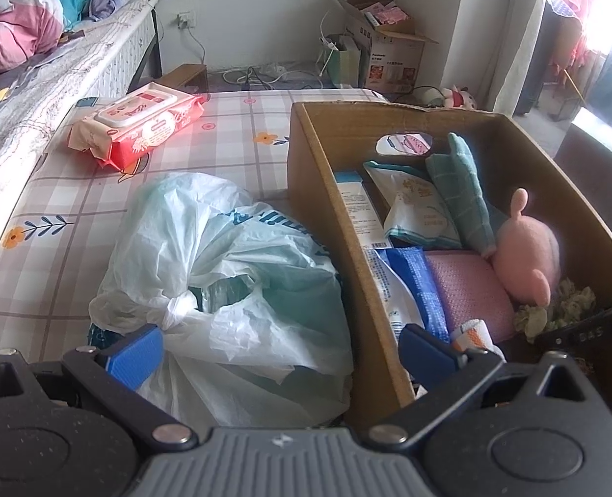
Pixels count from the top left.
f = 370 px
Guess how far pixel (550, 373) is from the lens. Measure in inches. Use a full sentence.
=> The camera sees pixel (550, 373) at a depth of 3.0 inches.
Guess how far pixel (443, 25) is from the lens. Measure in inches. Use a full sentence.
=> The camera sees pixel (443, 25) at a depth of 53.9 inches.
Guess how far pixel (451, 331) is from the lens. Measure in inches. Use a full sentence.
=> The camera sees pixel (451, 331) at a depth of 11.4 inches.
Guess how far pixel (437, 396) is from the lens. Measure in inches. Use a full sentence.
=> The camera sees pixel (437, 396) at a depth of 2.8 inches.
